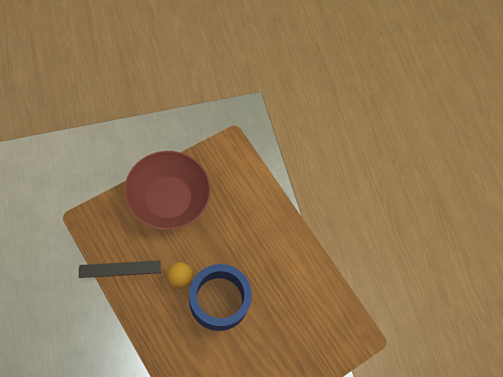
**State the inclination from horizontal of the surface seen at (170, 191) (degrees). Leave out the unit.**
0

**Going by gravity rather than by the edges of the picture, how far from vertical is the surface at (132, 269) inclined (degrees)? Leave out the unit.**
90

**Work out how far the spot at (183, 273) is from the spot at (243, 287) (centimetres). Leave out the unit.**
10

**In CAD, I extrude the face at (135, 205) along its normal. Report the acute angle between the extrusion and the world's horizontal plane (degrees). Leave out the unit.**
39

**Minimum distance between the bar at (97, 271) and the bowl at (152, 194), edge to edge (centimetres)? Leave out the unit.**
5

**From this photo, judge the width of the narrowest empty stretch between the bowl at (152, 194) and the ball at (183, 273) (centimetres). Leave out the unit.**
6

